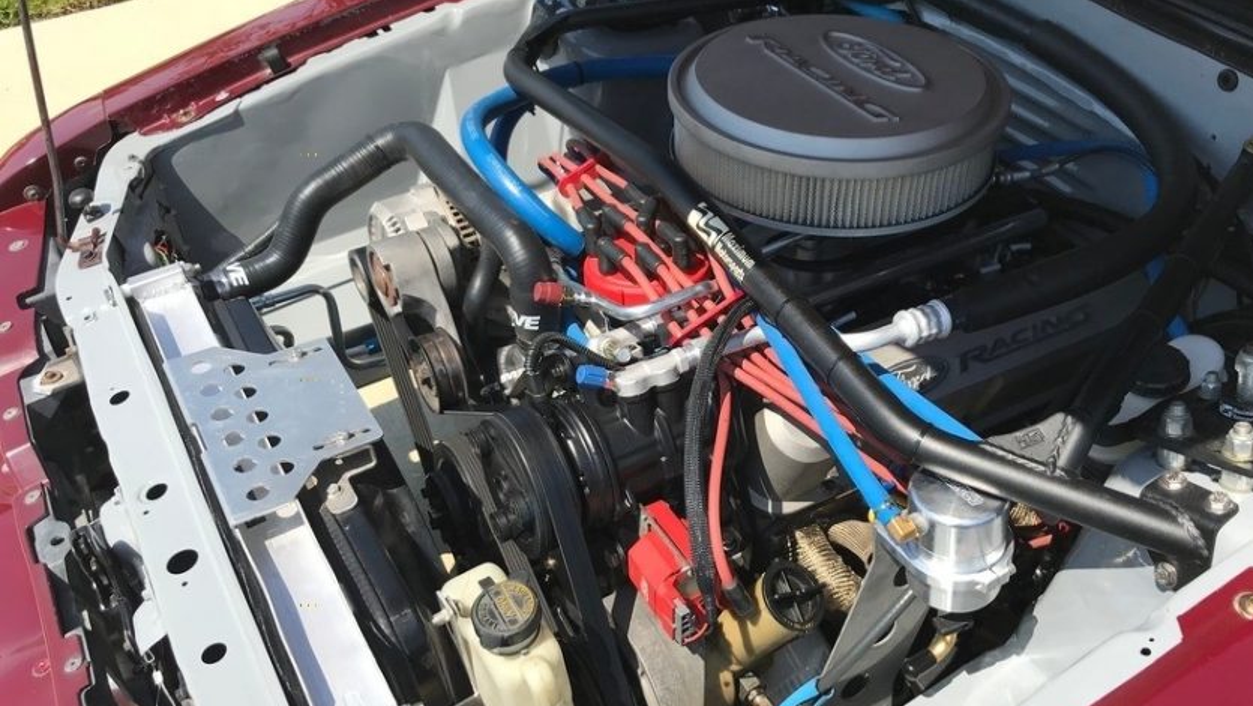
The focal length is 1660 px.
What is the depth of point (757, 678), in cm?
157.9
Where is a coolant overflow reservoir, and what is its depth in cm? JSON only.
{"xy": [524, 693], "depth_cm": 135.9}
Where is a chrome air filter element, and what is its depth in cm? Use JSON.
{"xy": [838, 123], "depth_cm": 149.5}
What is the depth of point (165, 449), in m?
1.455
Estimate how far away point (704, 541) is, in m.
1.447
